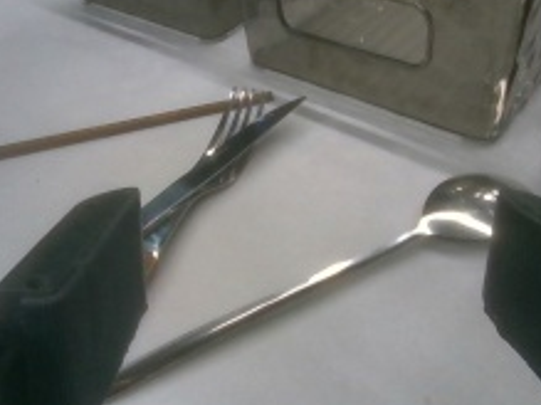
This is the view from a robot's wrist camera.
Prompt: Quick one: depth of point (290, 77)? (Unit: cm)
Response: 30.3 cm, roughly.

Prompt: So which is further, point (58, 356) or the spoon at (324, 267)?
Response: The spoon at (324, 267), by depth.

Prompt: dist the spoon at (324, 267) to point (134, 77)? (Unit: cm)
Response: approx 18.6 cm

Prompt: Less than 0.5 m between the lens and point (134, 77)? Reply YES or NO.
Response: YES

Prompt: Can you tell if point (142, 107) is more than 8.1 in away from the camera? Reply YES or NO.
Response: YES

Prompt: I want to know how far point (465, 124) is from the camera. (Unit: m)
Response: About 0.242 m from the camera.

